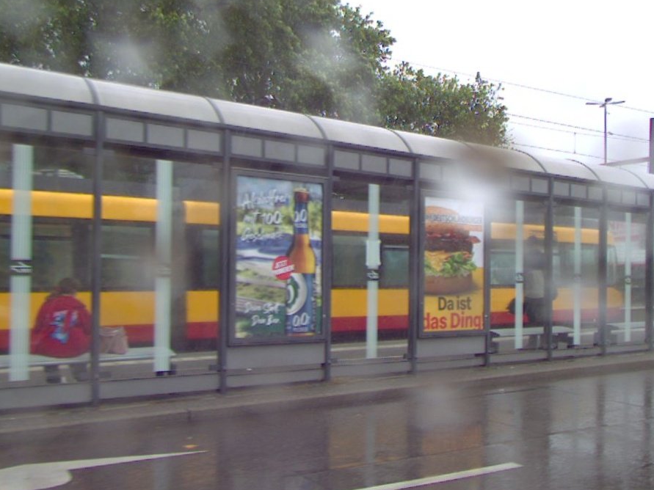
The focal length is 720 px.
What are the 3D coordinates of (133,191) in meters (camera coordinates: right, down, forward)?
(-3.82, -1.00, 14.24)

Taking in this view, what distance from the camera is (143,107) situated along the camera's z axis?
7.40 meters

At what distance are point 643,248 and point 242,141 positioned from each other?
7.97m

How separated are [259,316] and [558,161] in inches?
240

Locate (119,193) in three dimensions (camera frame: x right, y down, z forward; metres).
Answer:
(-4.03, -0.96, 13.99)

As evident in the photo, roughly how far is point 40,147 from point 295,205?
9.90 feet

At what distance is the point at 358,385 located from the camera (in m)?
8.05

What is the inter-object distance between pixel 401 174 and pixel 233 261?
277 centimetres

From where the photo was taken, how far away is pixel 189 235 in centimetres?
1482

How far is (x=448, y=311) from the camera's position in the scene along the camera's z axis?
977 centimetres

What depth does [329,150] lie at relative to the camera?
8627 millimetres

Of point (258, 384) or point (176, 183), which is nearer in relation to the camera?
point (258, 384)

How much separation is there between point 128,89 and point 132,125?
19.8 inches

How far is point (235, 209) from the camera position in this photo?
789 centimetres

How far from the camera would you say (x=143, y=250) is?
742cm

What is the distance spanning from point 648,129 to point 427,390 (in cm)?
3038

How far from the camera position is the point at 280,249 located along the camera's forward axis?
8.15 metres

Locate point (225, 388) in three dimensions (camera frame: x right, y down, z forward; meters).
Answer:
(-1.11, 1.50, 7.80)

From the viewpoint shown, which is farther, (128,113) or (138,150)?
(138,150)

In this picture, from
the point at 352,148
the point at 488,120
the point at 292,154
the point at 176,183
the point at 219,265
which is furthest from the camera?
the point at 488,120

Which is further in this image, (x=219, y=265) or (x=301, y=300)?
(x=301, y=300)

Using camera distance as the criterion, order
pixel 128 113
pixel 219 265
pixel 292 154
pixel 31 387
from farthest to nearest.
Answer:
pixel 292 154
pixel 219 265
pixel 128 113
pixel 31 387

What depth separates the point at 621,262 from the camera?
1220 centimetres
